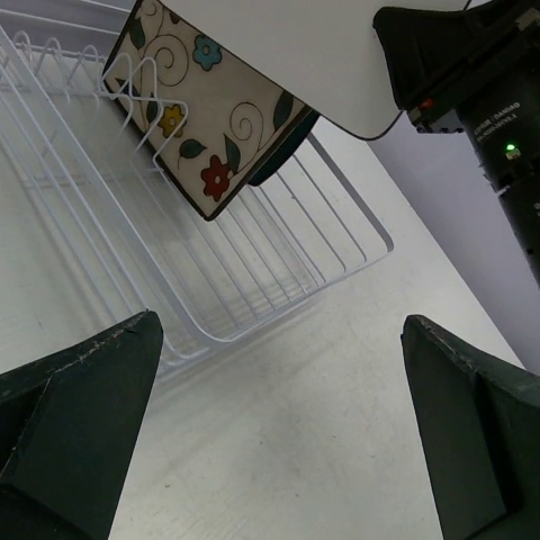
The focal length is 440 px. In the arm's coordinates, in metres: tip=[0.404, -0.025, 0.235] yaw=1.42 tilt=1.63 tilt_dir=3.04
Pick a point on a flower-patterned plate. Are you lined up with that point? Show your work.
Flower-patterned plate: at (208, 113)
Where the gripper would land, going straight down: (65, 488)
Error right in the image ≈ -0.013 m (measured parallel to the ground, though from here the point appears right of the landing spot)
Error up in the image ≈ 0.319 m
Image right, in the arm's axes = (cos(yaw), sin(yaw)) = (cos(1.42), sin(1.42)) = (0.150, 0.989)
Image up, in the arm's axes = (-sin(yaw), cos(yaw)) = (-0.989, 0.150)
Move = error right × image right + error up × image up = -0.013 × (0.150, 0.989) + 0.319 × (-0.989, 0.150) = (-0.317, 0.035) m
Goal = tip + move = (0.404, -0.025) + (-0.317, 0.035) = (0.087, 0.010) m
Length of the move = √((-0.317)² + 0.035²) = 0.319 m
Lined up (within 0.02 m)? 0.319 ≥ 0.02, so no
